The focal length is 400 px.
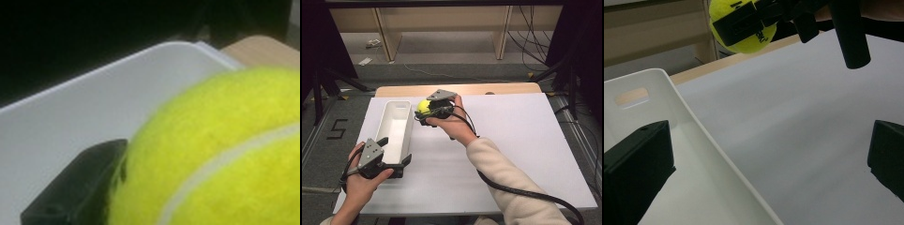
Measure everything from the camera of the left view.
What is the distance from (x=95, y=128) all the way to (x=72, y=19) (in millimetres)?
1037

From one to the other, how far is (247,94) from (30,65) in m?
1.256

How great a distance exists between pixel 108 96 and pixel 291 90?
20.8cm

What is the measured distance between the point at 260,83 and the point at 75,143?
213 mm

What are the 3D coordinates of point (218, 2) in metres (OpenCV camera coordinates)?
(0.257, -0.405, 1.472)

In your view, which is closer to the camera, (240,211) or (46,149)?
(240,211)

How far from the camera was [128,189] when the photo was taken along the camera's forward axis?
0.066m

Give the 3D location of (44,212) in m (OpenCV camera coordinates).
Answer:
(-0.017, 0.017, 0.068)

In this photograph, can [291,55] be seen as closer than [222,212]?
No

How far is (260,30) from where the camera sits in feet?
4.701

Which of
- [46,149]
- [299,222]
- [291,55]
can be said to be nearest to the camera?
[299,222]

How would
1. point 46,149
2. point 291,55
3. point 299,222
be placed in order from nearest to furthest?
point 299,222 → point 46,149 → point 291,55

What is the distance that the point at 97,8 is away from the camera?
1.279 metres

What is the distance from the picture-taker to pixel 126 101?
277mm

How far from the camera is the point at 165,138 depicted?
6.6 cm

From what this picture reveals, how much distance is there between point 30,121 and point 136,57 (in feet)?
0.245

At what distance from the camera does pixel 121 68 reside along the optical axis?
0.855 ft

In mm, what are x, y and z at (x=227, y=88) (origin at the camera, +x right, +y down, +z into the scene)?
(13, -4, 68)

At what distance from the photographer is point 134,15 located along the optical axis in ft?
4.457

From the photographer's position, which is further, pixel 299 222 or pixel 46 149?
pixel 46 149

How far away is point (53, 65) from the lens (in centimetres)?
130.3

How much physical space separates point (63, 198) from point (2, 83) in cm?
124.0

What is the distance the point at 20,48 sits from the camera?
1217 mm
